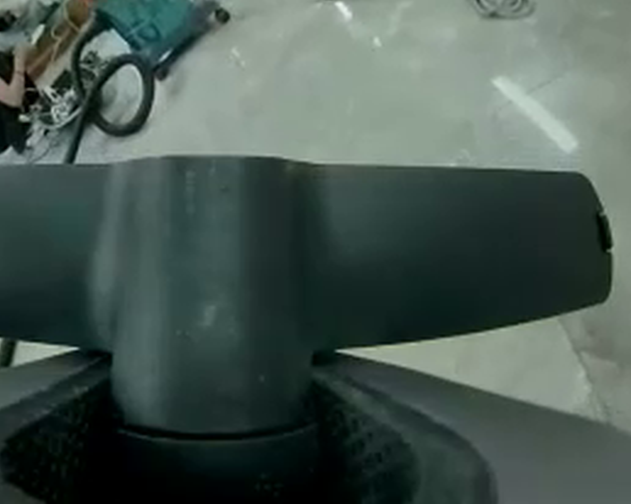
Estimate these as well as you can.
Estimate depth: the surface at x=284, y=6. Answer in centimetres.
85.3 cm
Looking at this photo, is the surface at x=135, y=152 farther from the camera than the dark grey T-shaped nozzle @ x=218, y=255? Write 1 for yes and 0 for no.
1
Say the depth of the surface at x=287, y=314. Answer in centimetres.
9.1 cm
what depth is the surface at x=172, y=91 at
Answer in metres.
0.926 m
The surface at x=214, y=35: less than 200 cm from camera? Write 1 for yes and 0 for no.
1
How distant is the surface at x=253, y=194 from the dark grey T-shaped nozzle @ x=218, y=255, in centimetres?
1.7 cm
